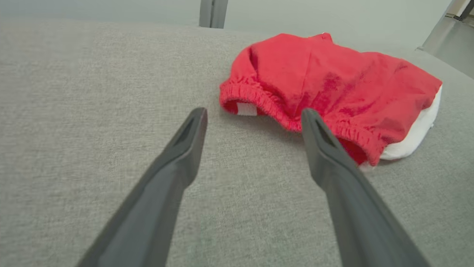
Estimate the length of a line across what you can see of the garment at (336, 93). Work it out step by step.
Physical size ≈ 22.3 cm
Opposite edges: (239, 54), (428, 131)
Apparent size = sqrt((428 - 239)^2 + (131 - 54)^2) = 204 px
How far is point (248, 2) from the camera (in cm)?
68.8
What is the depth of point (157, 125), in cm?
20.1
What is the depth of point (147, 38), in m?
0.319
